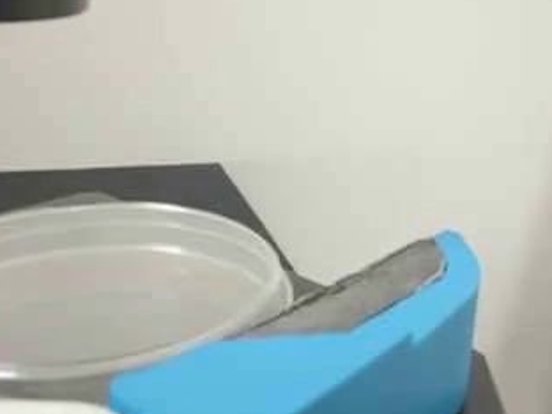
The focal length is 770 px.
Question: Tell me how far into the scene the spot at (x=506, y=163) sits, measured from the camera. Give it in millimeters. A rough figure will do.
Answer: About 324 mm.

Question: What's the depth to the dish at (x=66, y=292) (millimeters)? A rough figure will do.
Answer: About 167 mm.

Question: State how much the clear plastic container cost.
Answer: I can't tell its price from the photo.

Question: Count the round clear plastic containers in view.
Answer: One

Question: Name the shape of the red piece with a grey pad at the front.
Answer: That piece is blue, not red; it's curved.

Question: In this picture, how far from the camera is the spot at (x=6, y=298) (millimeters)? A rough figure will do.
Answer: About 166 mm.

